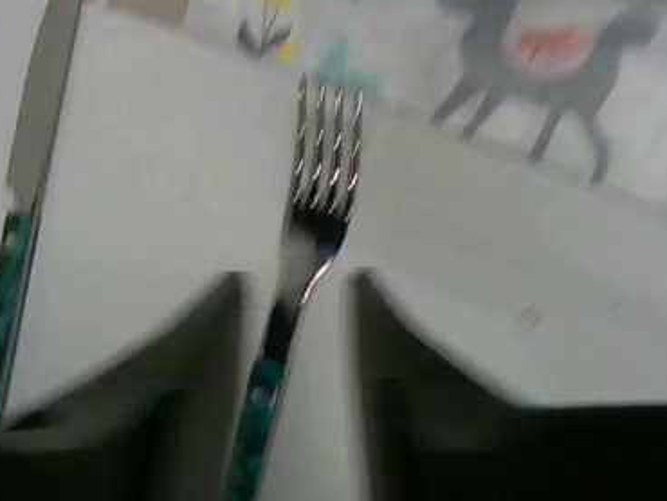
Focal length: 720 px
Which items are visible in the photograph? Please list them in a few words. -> Fork, knife, patterned surface, gripper fingers
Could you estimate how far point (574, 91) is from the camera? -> roughly 22.4 cm
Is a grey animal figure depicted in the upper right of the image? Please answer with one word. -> Yes
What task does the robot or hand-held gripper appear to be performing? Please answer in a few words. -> Picking up or placing cutlery
